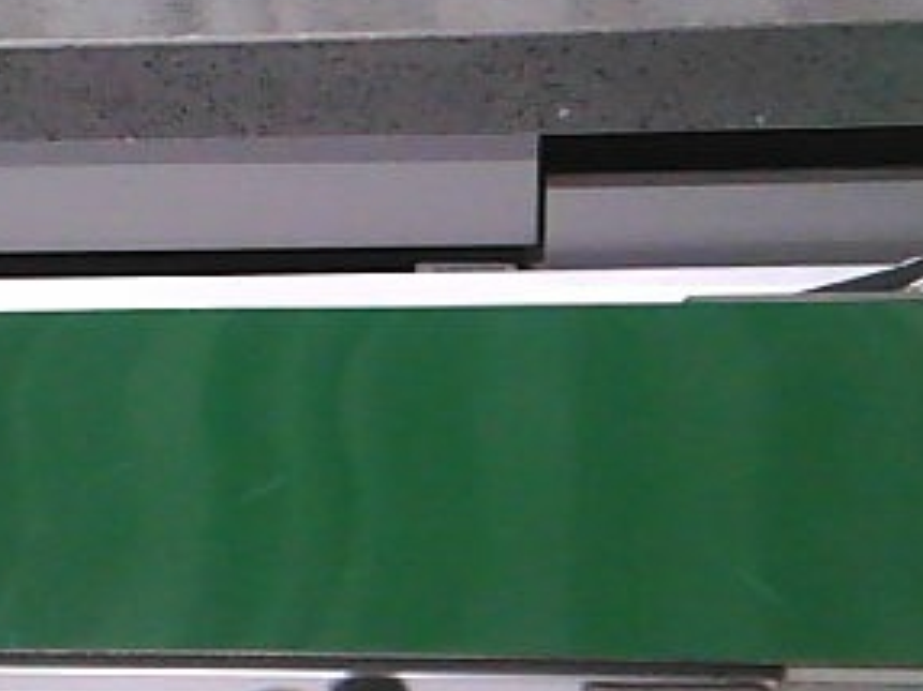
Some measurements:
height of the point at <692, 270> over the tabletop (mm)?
0mm
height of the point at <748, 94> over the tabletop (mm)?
71mm
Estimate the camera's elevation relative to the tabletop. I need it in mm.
257mm
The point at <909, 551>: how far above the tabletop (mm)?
71mm
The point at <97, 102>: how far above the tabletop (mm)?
74mm
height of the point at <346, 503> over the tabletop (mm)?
70mm
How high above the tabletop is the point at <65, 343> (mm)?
71mm
